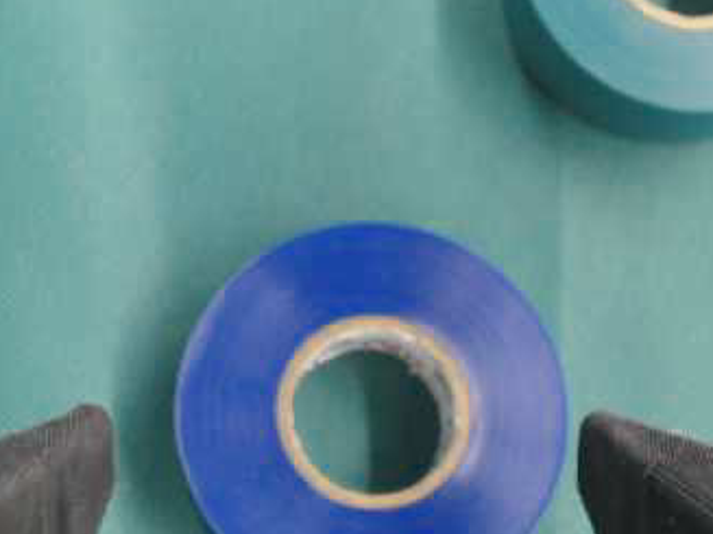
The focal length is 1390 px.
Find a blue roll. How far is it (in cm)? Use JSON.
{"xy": [360, 286], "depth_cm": 26.2}
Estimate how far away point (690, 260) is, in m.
0.290
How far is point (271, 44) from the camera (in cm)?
29.1
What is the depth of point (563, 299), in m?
0.285
